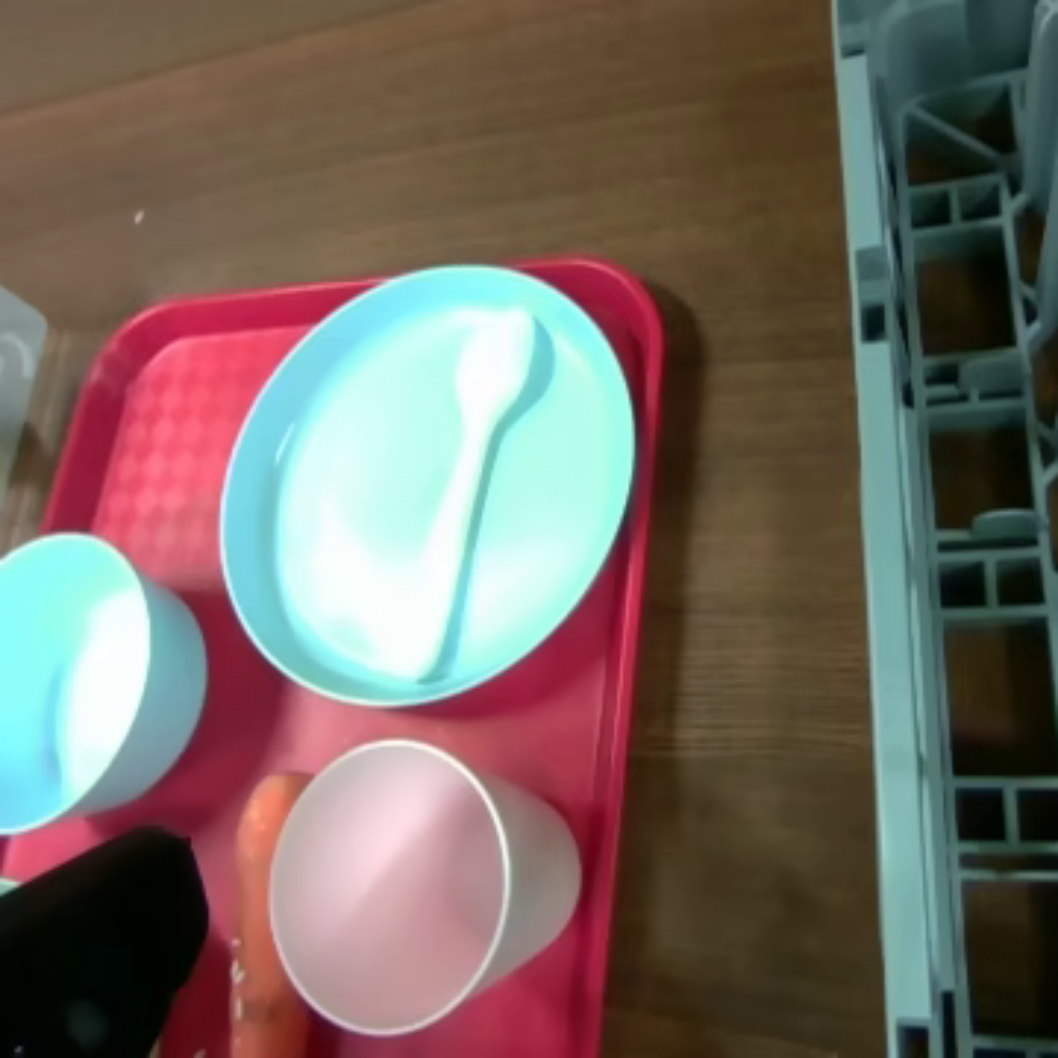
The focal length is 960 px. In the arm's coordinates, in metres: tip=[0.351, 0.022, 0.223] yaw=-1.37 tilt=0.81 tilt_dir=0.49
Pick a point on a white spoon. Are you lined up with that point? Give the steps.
White spoon: at (504, 342)
Going straight down, the gripper lands at: (847, 866)
Offset right in the picture ≈ -0.126 m
Offset up in the picture ≈ 0.203 m
Picture right, in the arm's axes = (cos(yaw), sin(yaw)) = (cos(-1.37), sin(-1.37)) = (0.199, -0.980)
Picture up, in the arm's axes = (-sin(yaw), cos(yaw)) = (0.980, 0.199)
Move = offset right · picture right + offset up · picture up = -0.126 · (0.199, -0.980) + 0.203 · (0.980, 0.199) = (0.174, 0.164) m
New position = tip + move = (0.351, 0.022) + (0.174, 0.164) = (0.525, 0.186) m
Distance to move = √(0.174² + 0.164²) = 0.239 m
Lined up (within 0.02 m)? 0.239 ≥ 0.02, so no
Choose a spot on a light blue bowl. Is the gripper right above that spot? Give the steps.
Light blue bowl: at (66, 680)
Going straight down, the gripper lands at: (847, 866)
Offset right in the picture ≈ -0.341 m
Offset up in the picture ≈ 0.075 m
Picture right, in the arm's axes = (cos(yaw), sin(yaw)) = (cos(-1.37), sin(-1.37)) = (0.199, -0.980)
Picture up, in the arm's axes = (-sin(yaw), cos(yaw)) = (0.980, 0.199)
Move = offset right · picture right + offset up · picture up = -0.341 · (0.199, -0.980) + 0.075 · (0.980, 0.199) = (0.006, 0.349) m
New position = tip + move = (0.351, 0.022) + (0.006, 0.349) = (0.357, 0.371) m
Distance to move = √(0.006² + 0.349²) = 0.349 m
Lined up (within 0.02 m)? 0.349 ≥ 0.02, so no
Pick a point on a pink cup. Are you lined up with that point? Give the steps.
Pink cup: at (424, 871)
Going straight down, the gripper lands at: (847, 866)
Offset right in the picture ≈ -0.140 m
Offset up in the picture ≈ -0.003 m
Picture right, in the arm's axes = (cos(yaw), sin(yaw)) = (cos(-1.37), sin(-1.37)) = (0.199, -0.980)
Picture up, in the arm's axes = (-sin(yaw), cos(yaw)) = (0.980, 0.199)
Move = offset right · picture right + offset up · picture up = -0.140 · (0.199, -0.980) + (-0.003) · (0.980, 0.199) = (-0.031, 0.137) m
New position = tip + move = (0.351, 0.022) + (-0.031, 0.137) = (0.320, 0.159) m
Distance to move = √((-0.031)² + 0.137²) = 0.140 m
Lined up (within 0.02 m)? 0.140 ≥ 0.02, so no
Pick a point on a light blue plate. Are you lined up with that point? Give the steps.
Light blue plate: at (351, 427)
Going straight down, the gripper lands at: (847, 866)
Offset right in the picture ≈ -0.201 m
Offset up in the picture ≈ 0.178 m
Picture right, in the arm's axes = (cos(yaw), sin(yaw)) = (cos(-1.37), sin(-1.37)) = (0.199, -0.980)
Picture up, in the arm's axes = (-sin(yaw), cos(yaw)) = (0.980, 0.199)
Move = offset right · picture right + offset up · picture up = -0.201 · (0.199, -0.980) + 0.178 · (0.980, 0.199) = (0.134, 0.232) m
New position = tip + move = (0.351, 0.022) + (0.134, 0.232) = (0.485, 0.254) m
Distance to move = √(0.134² + 0.232²) = 0.268 m
Lined up (within 0.02 m)? 0.268 ≥ 0.02, so no
